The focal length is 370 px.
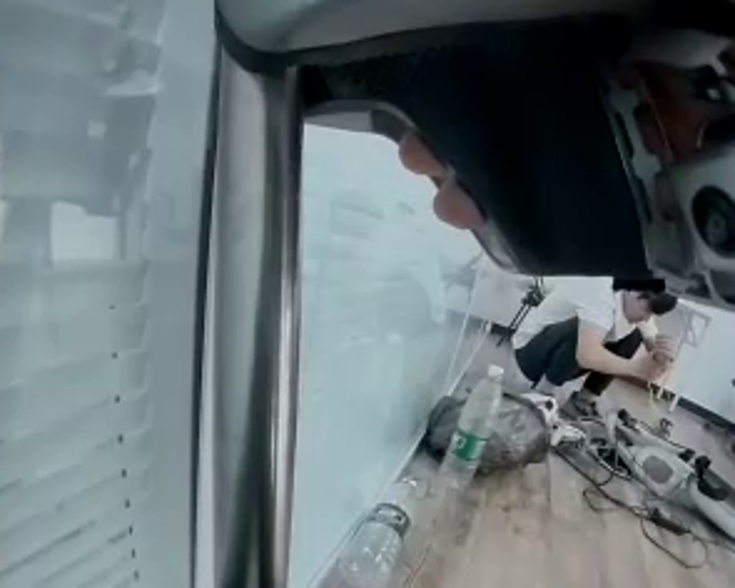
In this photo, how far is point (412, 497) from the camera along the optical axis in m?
0.848

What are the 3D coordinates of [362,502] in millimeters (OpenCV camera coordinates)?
(8, 419, 704)

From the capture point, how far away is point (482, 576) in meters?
0.642

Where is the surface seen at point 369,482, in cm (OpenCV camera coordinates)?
(2.1, 37.6, 71.4)

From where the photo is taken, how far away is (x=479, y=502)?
90.1 cm

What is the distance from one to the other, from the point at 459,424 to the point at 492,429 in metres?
0.111

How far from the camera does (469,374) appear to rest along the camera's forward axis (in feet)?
6.389

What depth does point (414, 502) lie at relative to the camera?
82.9cm

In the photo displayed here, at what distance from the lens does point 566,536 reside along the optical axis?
0.849 m

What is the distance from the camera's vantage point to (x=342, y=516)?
1.992 ft

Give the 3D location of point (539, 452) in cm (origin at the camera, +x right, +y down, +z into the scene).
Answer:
(50.2, 40.5, 100.7)

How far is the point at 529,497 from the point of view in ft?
3.237

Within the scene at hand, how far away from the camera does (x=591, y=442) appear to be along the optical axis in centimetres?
141.8
